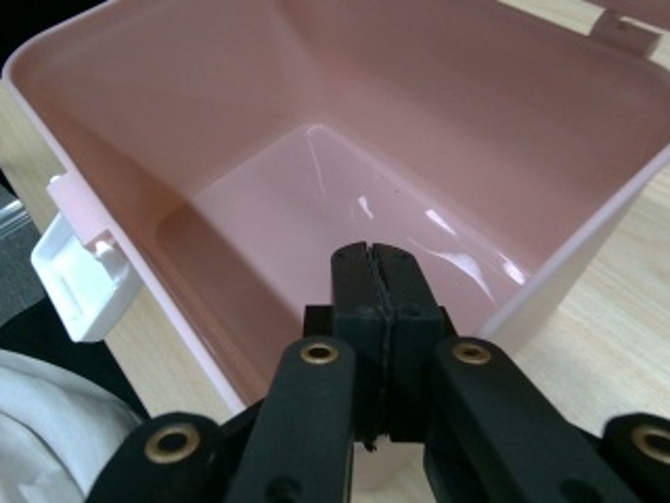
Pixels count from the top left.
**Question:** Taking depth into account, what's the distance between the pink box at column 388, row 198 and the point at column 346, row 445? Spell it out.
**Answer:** Twenty-four centimetres.

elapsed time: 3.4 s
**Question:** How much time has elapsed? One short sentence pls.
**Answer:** The elapsed time is 3.4 s.

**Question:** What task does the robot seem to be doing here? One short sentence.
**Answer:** It seems to be reaching over or into an empty pink container, perhaps after placing or picking something.

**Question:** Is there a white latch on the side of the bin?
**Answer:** Yes, on the left side.

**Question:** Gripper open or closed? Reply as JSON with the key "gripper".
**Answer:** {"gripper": "closed"}

